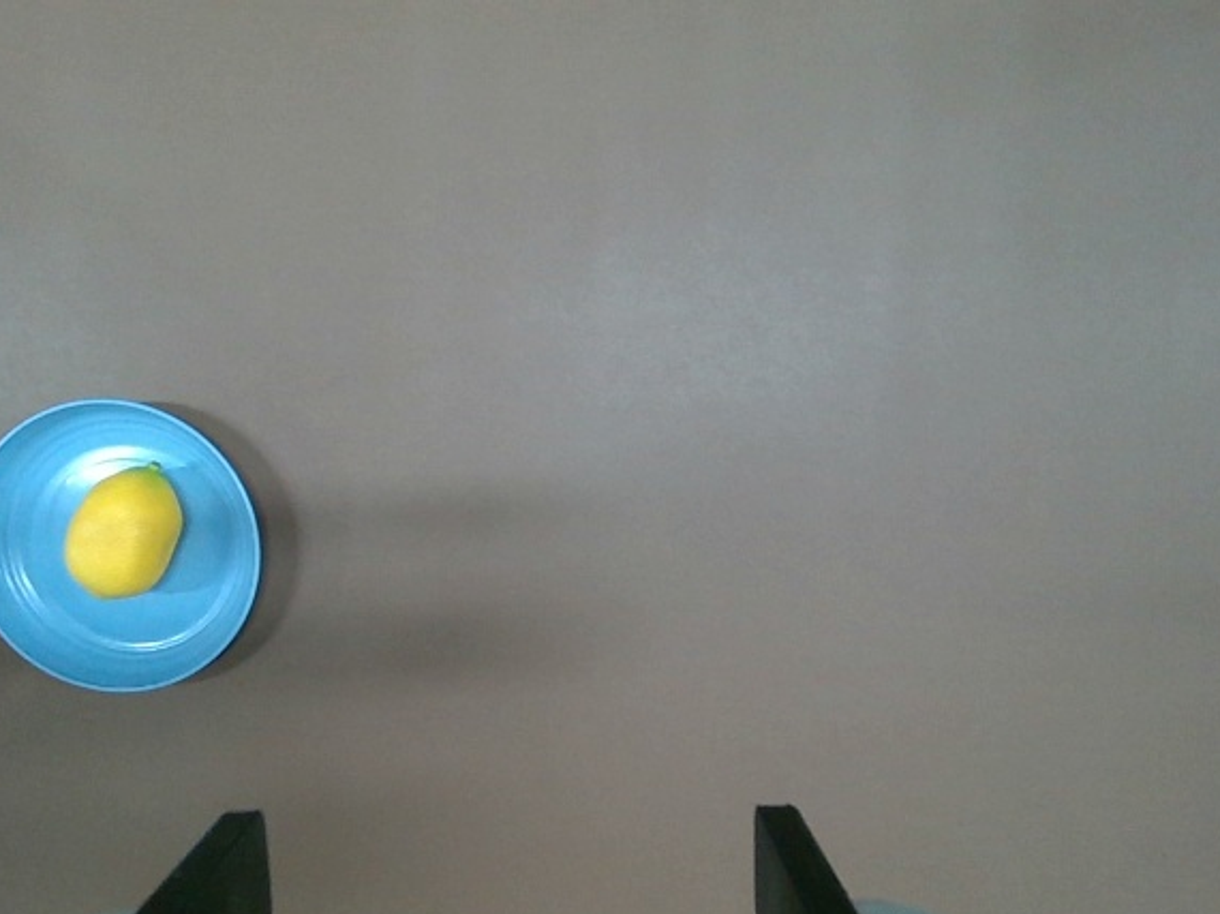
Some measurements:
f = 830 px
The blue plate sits 0.559 m from the camera.
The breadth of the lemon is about 0.080 m.
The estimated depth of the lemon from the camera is 0.506 m.
